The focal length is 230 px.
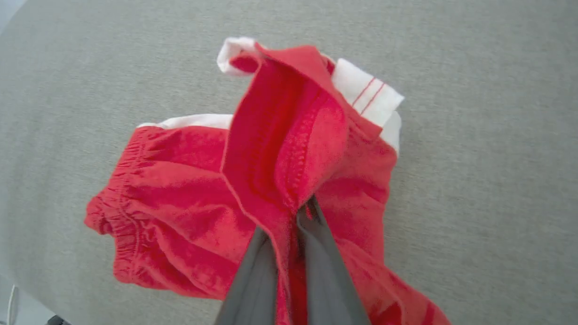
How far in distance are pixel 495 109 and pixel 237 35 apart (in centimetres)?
25.0

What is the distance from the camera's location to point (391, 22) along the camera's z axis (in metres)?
0.225

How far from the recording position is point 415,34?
0.214m

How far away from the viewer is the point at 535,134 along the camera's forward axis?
0.159 m

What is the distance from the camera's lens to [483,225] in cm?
14.6

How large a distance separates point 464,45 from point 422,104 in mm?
74

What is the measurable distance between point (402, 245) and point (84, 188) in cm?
30.0

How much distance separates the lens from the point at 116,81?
0.270m

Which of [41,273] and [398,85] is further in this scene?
[41,273]

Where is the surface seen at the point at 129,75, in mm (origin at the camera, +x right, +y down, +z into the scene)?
(-184, -100, 269)

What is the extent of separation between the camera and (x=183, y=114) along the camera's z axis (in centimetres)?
22.8

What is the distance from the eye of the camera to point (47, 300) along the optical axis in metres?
0.208

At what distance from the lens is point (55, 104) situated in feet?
0.933

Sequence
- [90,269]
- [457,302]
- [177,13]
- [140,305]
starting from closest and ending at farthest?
[457,302]
[140,305]
[90,269]
[177,13]

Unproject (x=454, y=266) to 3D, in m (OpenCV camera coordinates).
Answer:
(0.108, 0.068, 0.142)

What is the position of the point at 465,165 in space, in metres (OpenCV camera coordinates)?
(0.128, 0.002, 0.161)

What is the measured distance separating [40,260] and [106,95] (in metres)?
0.192

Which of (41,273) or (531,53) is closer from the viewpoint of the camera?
(531,53)

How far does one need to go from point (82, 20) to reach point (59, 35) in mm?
45

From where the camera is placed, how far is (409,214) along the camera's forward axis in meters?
0.158

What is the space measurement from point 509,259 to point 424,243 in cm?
5.3

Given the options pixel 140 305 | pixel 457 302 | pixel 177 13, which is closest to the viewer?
pixel 457 302

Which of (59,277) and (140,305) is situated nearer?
(140,305)
